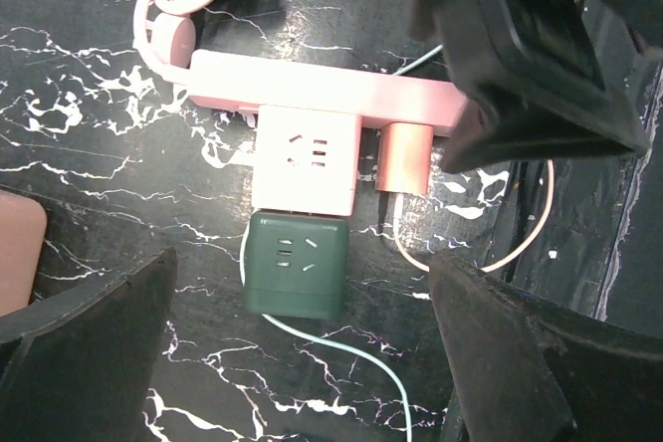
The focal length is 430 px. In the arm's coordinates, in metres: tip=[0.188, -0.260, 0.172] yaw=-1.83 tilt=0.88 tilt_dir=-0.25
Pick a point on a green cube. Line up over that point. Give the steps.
Green cube: pixel (296, 245)
Going straight down, the gripper lands at: (305, 239)
Offset right in the picture: about -0.005 m
Offset up in the picture: about -0.003 m
Picture right, in the arm's axes = (cos(yaw), sin(yaw)) = (cos(-1.83), sin(-1.83)) = (-0.256, -0.967)
Picture up, in the arm's axes = (-sin(yaw), cos(yaw)) = (0.967, -0.256)
Move = offset right * picture right + offset up * picture up = -0.005 * (-0.256, -0.967) + (-0.003) * (0.967, -0.256) = (-0.002, 0.006) m
Target = tip + move = (0.188, -0.260) + (-0.002, 0.006) = (0.186, -0.254) m
Distance to move = sqrt((-0.002)^2 + 0.006^2) = 0.006 m
Already lined up (within 0.02 m)? 0.006 < 0.02, so yes
